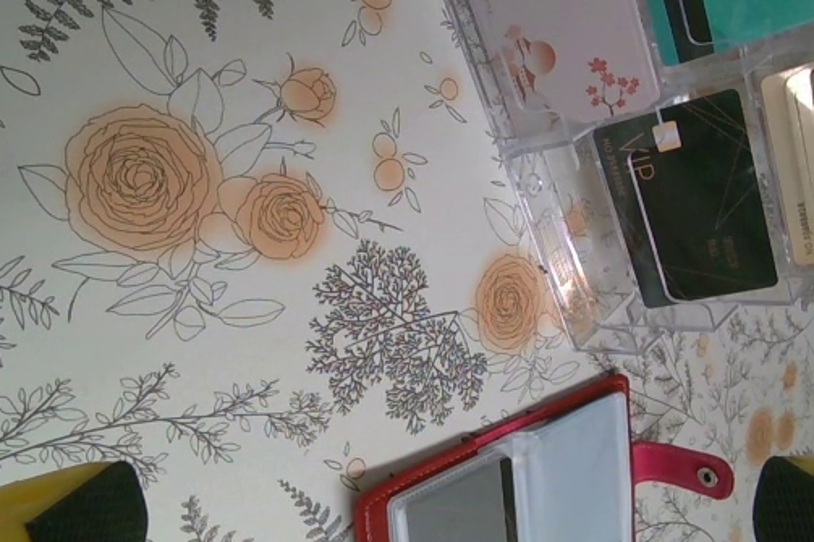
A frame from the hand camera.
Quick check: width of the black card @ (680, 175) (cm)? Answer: I'd estimate 5.4 centimetres.
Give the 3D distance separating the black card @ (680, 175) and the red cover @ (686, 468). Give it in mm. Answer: They're about 151 millimetres apart.
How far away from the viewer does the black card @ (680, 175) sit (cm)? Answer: 24.6 centimetres, roughly.
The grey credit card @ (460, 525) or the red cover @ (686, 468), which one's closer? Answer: That would be the grey credit card.
